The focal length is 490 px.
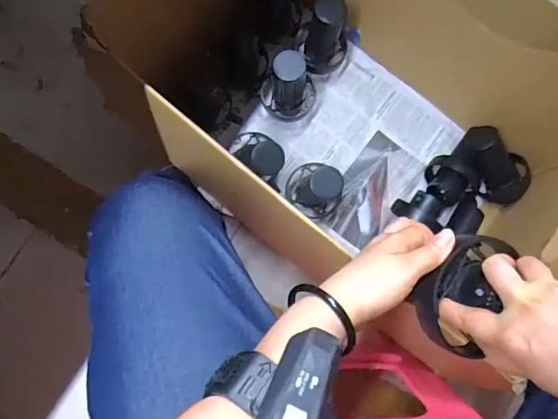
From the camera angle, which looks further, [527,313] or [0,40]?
[0,40]

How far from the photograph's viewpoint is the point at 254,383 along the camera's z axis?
289 millimetres

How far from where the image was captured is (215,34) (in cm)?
78.2

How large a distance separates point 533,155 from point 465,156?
0.445 ft

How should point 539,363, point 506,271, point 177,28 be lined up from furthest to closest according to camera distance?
point 177,28
point 506,271
point 539,363

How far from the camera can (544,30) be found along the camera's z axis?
24.61 inches

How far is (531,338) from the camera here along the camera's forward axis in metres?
0.310

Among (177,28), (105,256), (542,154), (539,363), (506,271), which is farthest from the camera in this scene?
(542,154)

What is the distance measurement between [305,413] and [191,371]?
0.367ft

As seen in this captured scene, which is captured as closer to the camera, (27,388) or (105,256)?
(105,256)

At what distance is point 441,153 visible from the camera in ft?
3.105

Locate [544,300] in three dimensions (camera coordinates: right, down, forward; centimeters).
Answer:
(17.4, 6.0, 31.5)

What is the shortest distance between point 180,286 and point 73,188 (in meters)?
0.624

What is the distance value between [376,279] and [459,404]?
0.282 m

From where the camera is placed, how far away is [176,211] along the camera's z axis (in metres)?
0.396

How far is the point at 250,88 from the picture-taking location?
0.909 meters

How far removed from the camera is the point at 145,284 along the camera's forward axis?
1.175 ft

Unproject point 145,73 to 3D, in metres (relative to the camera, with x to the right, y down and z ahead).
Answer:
(-0.199, -0.204, 0.737)

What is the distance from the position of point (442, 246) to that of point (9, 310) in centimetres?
80.4

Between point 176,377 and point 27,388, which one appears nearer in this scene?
point 176,377

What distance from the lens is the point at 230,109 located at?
0.931 metres

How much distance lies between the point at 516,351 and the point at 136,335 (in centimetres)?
25.6

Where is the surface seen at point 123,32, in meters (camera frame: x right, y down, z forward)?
(-0.220, -0.252, 0.703)
